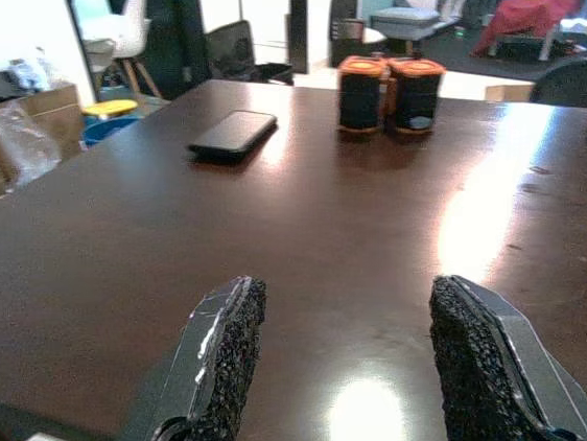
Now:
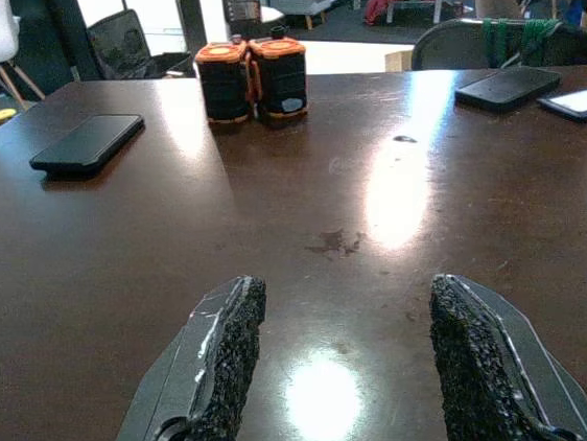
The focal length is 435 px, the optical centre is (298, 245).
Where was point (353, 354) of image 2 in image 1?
hidden
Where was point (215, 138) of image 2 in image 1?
[341, 144]
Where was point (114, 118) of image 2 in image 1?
[252, 115]
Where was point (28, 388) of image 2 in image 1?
hidden
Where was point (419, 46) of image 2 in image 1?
[541, 81]
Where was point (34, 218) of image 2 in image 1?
[190, 192]
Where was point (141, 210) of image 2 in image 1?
[283, 199]
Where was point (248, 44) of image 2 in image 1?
[387, 62]
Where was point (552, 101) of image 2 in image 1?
out of view
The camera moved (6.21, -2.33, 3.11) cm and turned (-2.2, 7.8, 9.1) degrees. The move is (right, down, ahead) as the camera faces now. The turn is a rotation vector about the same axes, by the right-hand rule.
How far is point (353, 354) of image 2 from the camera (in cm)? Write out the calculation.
In image 1: hidden, so can't triangulate
Estimated depth ~ 25.2 cm
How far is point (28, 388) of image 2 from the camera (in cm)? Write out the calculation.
In image 1: hidden, so can't triangulate
Estimated depth ~ 24.9 cm
